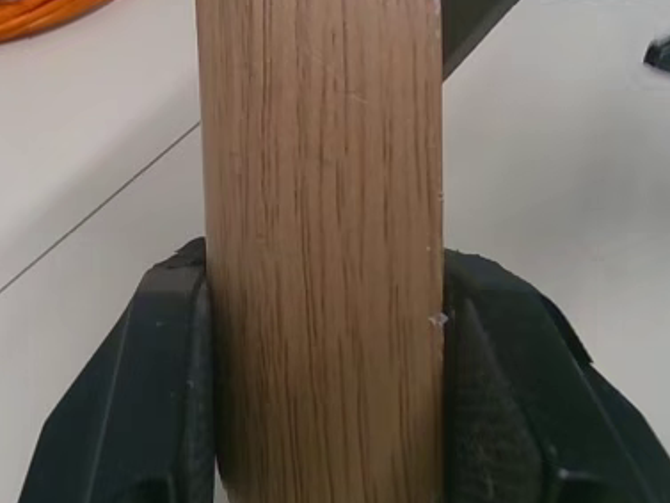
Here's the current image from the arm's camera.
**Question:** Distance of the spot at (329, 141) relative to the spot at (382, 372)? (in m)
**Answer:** approximately 0.028 m

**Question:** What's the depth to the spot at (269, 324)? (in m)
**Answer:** approximately 0.084 m

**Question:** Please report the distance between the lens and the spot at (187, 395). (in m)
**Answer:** approximately 0.067 m

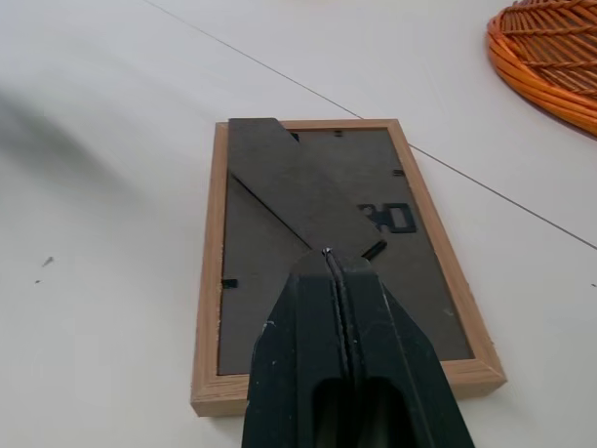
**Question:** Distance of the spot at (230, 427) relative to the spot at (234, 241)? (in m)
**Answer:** approximately 0.080 m

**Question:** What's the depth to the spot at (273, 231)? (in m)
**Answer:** approximately 0.188 m

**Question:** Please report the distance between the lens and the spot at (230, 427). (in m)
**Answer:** approximately 0.156 m

